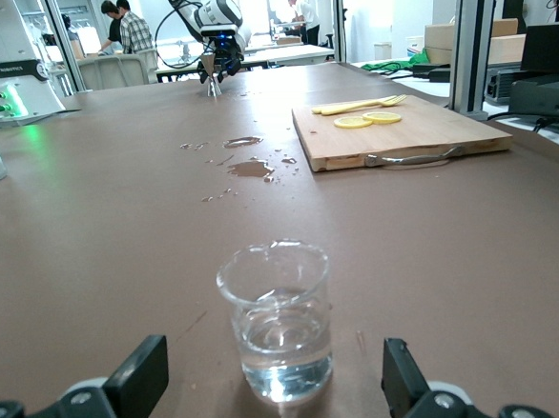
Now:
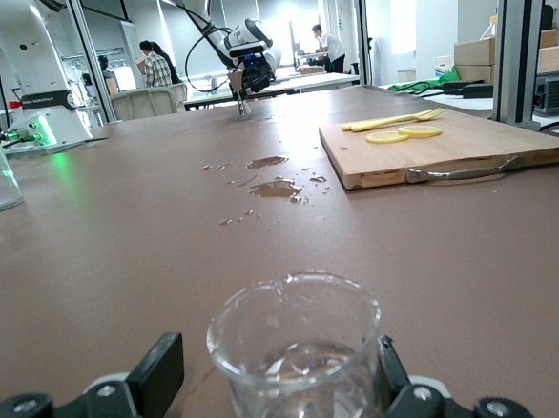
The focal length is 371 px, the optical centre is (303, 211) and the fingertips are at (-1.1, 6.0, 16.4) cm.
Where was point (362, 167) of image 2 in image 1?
[328, 151]
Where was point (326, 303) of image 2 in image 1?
[298, 261]
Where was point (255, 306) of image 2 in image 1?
[249, 262]
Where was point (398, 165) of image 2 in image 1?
[358, 150]
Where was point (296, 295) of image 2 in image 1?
[277, 256]
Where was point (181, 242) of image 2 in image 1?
[167, 217]
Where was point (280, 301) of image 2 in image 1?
[266, 259]
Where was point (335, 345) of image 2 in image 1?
[301, 290]
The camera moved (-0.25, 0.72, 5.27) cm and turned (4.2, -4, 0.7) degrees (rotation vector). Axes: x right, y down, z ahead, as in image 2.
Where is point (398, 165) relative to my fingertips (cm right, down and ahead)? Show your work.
Match in image 1: (358, 150)
Lens distortion: small, but the point shifts too little to triangulate reliably
Depth ~ 37.4 cm
Right of the camera = (x - centre x) * depth / focal length = (398 - 303) * 37.4 / 371 = 9.6 cm
Down from the camera = (y - centre y) * depth / focal length = (165 - 211) * 37.4 / 371 = -4.6 cm
From the fingertips = (right, down, depth) - fingertips = (9.6, -4.6, 37.4) - (-1.1, 6.0, 16.4) = (10.7, -10.6, 21.0) cm
Between the fingers? no
